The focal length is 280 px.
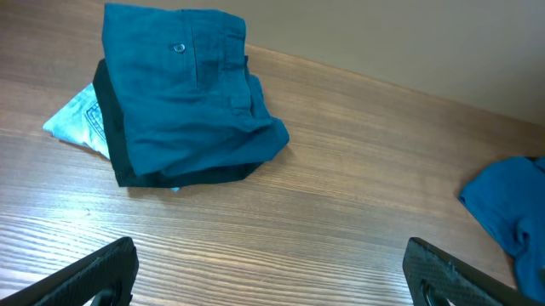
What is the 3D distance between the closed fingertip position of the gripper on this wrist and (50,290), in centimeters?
6.0

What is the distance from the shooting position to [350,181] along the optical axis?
0.57m

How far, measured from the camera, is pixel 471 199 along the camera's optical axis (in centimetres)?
62.6

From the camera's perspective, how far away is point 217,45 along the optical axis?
17.51 inches

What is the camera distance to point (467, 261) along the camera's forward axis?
0.55 m

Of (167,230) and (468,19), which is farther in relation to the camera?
(468,19)

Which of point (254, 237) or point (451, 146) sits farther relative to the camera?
point (451, 146)

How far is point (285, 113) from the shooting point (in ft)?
2.01

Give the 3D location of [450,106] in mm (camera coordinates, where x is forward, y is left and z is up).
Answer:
(793, -512, 136)

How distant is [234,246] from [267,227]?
2.56 inches

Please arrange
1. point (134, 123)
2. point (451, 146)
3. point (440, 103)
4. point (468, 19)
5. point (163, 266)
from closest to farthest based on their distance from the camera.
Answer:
point (134, 123)
point (163, 266)
point (468, 19)
point (451, 146)
point (440, 103)

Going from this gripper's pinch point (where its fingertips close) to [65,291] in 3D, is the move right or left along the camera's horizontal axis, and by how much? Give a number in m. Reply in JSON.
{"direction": "left", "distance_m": 0.047}

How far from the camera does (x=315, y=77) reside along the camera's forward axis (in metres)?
0.70

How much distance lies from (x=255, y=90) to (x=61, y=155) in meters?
0.34

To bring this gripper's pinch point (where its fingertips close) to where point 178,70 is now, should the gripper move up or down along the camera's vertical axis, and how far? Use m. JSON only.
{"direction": "up", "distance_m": 0.157}

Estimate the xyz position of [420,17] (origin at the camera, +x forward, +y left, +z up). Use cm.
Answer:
(60.3, -32.4, 30.1)

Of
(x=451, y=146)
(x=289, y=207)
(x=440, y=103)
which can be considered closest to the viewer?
(x=289, y=207)

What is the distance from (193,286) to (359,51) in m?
0.63

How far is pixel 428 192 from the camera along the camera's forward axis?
613 mm

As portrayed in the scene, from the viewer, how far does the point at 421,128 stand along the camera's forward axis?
712mm

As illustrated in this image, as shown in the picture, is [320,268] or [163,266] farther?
[320,268]

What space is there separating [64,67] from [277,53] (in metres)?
0.46

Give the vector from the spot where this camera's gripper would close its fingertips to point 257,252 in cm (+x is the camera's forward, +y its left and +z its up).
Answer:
(35.6, 2.5, -12.7)

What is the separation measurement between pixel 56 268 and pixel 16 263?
1.86 inches

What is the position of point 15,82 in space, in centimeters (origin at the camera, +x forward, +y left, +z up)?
(48.3, 45.4, 12.5)

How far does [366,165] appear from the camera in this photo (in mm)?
603

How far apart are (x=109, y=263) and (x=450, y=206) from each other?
2.284ft
